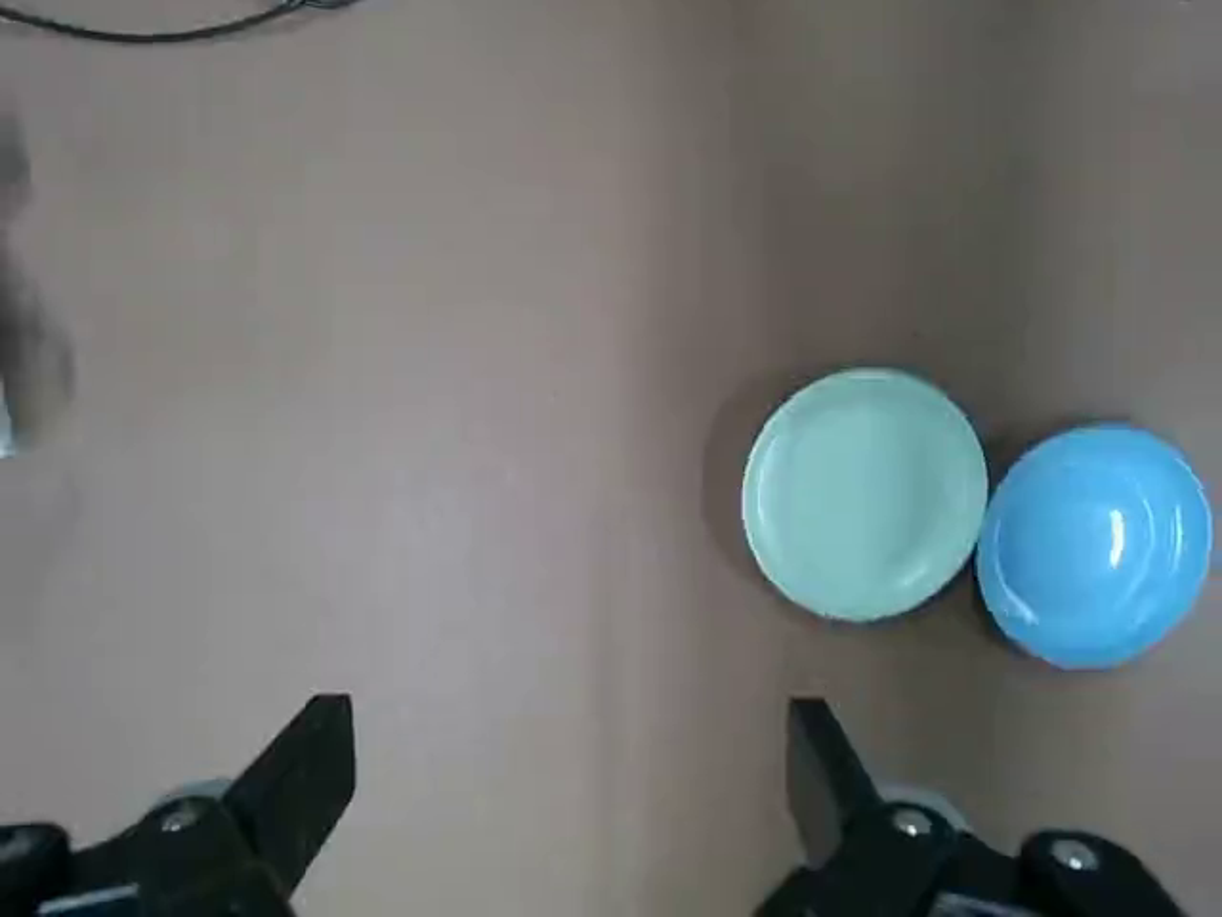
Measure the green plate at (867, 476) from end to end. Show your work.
Physical size ≈ 20.3 cm
Opposite edges: (864, 369), (864, 621)
Size in pixels = 621 − 369 = 252 px
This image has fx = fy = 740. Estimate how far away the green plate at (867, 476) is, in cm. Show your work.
Depth = focal length × physical size / size in pixels = 740 × 20.3 / 252 = 59.6 cm
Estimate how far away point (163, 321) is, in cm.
56.9
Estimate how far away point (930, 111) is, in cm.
57.0
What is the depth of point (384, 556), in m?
0.597
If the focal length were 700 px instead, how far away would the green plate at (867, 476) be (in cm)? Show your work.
Depth = focal length × physical size / size in pixels = 700 × 20.3 / 252 = 56.4 cm
